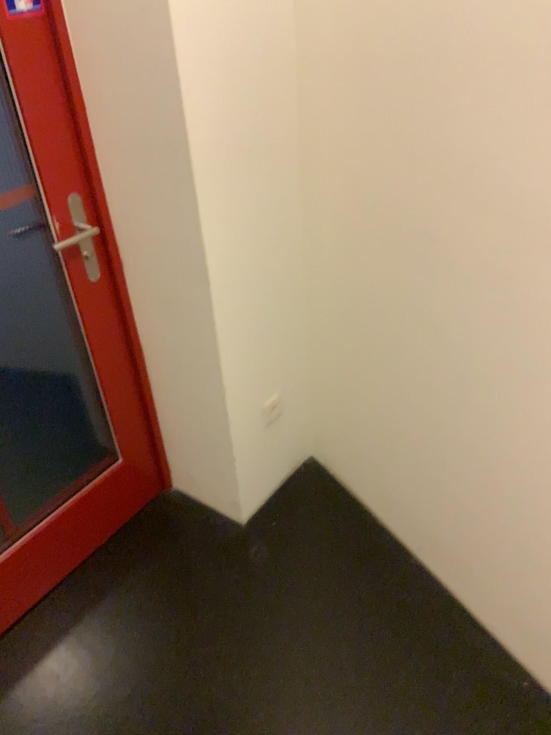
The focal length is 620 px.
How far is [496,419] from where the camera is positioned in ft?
4.33

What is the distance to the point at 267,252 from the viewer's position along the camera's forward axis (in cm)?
164

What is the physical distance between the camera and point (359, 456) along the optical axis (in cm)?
194

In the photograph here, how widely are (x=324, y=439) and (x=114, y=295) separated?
87 centimetres

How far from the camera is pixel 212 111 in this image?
1.31 metres

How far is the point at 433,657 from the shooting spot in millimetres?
1595

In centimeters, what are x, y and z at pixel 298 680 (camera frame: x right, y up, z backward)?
(6, -81, -156)

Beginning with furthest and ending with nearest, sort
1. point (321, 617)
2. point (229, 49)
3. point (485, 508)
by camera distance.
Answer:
point (321, 617), point (485, 508), point (229, 49)

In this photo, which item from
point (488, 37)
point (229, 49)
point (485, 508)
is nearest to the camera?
point (488, 37)

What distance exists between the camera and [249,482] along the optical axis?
6.38 ft

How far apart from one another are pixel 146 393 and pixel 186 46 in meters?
1.04

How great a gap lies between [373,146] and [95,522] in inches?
53.7

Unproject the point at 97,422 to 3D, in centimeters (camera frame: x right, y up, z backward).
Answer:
(-54, -19, -189)

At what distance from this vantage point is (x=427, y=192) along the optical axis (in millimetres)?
1258

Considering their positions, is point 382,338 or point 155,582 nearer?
point 382,338

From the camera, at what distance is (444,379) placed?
4.68 feet

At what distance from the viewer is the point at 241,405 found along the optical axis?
1.77 m

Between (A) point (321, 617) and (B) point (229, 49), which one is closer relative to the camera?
(B) point (229, 49)

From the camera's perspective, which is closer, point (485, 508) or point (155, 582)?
point (485, 508)

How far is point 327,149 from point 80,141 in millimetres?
585

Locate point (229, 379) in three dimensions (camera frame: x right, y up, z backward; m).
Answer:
(-0.12, -0.05, -1.69)

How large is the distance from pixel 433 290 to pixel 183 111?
0.64 meters

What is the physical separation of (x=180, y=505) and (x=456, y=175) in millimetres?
1388
